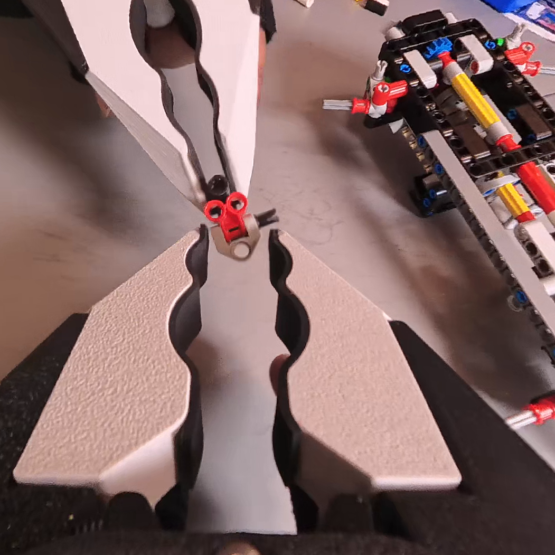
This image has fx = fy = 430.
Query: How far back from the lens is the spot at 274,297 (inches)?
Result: 7.6 inches
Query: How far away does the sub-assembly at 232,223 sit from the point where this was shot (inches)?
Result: 5.7 inches
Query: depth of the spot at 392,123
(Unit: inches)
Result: 9.3 inches
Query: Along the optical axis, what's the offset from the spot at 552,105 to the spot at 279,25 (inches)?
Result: 3.6 inches
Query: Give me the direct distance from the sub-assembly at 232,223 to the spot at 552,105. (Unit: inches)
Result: 6.7 inches
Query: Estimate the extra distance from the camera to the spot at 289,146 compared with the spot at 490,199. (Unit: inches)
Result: 1.6 inches
